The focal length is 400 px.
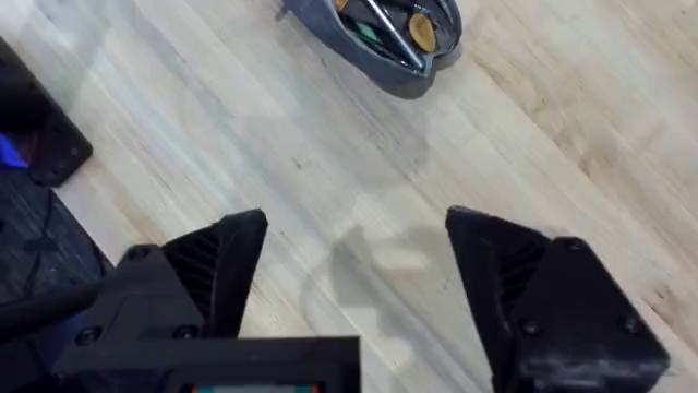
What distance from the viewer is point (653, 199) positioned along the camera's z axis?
39.1cm

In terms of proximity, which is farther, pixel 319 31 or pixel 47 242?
pixel 47 242

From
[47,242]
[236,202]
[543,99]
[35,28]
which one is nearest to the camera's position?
[543,99]

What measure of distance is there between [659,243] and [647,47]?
195mm

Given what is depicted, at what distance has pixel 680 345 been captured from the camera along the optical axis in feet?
1.263

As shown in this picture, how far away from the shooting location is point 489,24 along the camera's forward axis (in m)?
0.416

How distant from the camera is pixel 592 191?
39.9cm

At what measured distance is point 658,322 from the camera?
15.27 inches

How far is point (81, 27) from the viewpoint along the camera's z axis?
1.556 feet

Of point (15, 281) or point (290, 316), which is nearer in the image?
point (290, 316)

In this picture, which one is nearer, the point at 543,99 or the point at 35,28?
the point at 543,99

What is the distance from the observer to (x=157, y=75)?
46.1 centimetres

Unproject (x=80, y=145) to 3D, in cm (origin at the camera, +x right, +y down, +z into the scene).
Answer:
(-31.6, -5.2, 46.1)

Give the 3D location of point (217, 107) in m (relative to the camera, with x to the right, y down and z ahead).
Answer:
(-0.153, -0.094, 0.451)

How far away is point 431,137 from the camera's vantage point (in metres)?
0.420

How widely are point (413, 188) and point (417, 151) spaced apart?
0.039 metres

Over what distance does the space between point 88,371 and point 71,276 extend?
1636 mm

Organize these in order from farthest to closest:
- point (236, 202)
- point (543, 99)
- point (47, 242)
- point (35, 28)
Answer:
point (47, 242)
point (35, 28)
point (236, 202)
point (543, 99)

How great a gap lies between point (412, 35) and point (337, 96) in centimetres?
10.1

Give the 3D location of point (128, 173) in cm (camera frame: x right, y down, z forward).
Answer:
(-26.1, -2.1, 46.1)

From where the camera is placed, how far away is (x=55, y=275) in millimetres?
1420

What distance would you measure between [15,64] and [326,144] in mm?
387

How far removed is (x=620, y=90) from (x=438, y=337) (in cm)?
31.0
